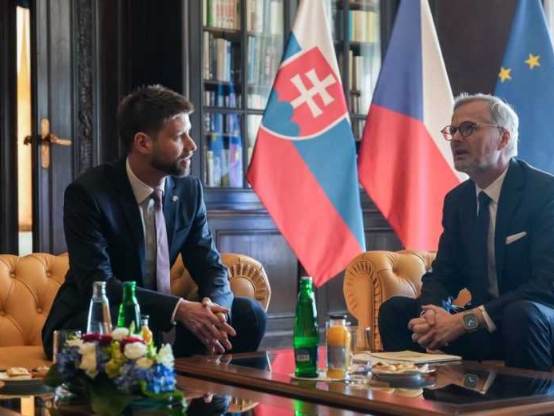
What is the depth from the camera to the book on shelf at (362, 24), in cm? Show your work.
Edges: (364, 10), (364, 43)
Real size across the view ≈ 17.7 cm
Size in pixels = 43 - 10 = 33 px
Focal length ≈ 1000 px
Distance from the camera = focal length × real size / size in pixels = 1000 × 17.7 / 33 = 536.4 cm
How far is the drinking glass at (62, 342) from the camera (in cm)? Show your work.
Edges: (81, 331), (52, 361)
Real size across the view ≈ 8.4 cm
Size in pixels = √((81 - 52)² + (361 - 331)²) = 42 px
Distance from the camera = focal length × real size / size in pixels = 1000 × 8.4 / 42 = 200.0 cm
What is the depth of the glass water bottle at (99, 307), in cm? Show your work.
Edges: (102, 281), (99, 334)
Real size across the view ≈ 11.1 cm
Size in pixels = √((102 - 99)² + (334 - 281)²) = 53 px
Distance from the camera = focal length × real size / size in pixels = 1000 × 11.1 / 53 = 209.4 cm
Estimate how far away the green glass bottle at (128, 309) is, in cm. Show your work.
Edges: (133, 281), (128, 328)
Real size across the view ≈ 9.9 cm
Size in pixels = √((133 - 128)² + (328 - 281)²) = 47 px
Distance from the camera = focal length × real size / size in pixels = 1000 × 9.9 / 47 = 210.6 cm
